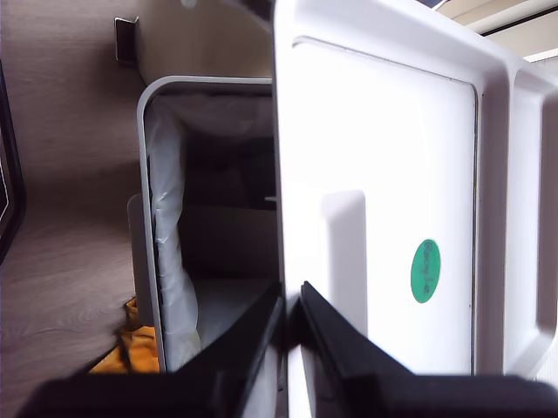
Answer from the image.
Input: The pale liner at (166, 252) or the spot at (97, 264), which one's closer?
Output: The pale liner at (166, 252)
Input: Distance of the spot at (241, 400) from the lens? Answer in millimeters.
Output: 70 mm
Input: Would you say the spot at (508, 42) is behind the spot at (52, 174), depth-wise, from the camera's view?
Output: No
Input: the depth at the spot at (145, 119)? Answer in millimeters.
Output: 243 mm
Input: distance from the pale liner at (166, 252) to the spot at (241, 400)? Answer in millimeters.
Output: 204 mm
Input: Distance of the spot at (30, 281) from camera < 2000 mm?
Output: Yes
